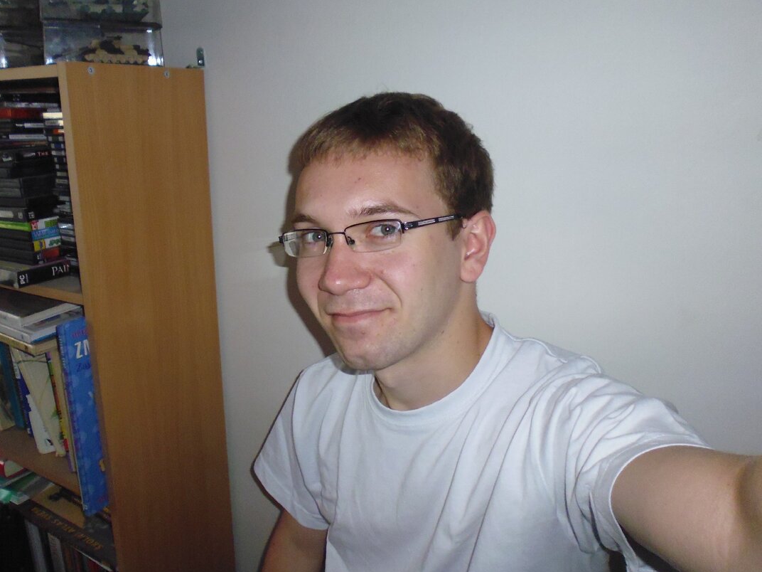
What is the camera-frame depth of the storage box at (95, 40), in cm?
87.1
